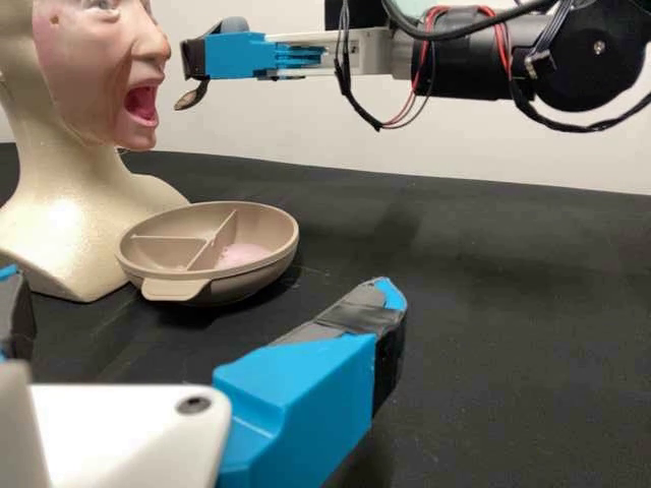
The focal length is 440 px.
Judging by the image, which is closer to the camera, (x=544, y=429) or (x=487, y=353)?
(x=544, y=429)

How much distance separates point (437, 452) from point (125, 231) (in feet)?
1.160

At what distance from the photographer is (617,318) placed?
384mm

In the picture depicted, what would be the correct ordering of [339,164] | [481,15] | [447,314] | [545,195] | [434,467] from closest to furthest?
[434,467], [481,15], [447,314], [545,195], [339,164]

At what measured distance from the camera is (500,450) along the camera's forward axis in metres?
0.280

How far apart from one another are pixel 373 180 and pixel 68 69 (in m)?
0.430

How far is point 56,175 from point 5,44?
4.83 inches

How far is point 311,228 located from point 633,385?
14.07 inches

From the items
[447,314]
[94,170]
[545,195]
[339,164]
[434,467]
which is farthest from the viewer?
[339,164]

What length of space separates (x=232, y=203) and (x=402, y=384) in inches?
11.91

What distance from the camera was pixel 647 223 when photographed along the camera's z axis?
21.13 inches

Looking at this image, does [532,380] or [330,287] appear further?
[330,287]

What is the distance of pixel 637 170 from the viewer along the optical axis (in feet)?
2.086

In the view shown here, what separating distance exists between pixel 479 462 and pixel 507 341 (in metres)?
0.120

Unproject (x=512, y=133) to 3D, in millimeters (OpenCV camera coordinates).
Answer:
(281, -168, 676)

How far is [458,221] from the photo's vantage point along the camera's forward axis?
55.8 cm

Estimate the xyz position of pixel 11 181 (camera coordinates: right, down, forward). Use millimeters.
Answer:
(-533, -107, 763)

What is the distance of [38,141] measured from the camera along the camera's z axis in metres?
0.435

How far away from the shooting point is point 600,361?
0.343 m

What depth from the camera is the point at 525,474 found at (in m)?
0.266

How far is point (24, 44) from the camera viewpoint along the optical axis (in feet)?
1.228

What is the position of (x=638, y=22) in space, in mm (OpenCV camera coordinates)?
(187, -133, 268)

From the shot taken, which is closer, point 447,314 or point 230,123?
point 447,314
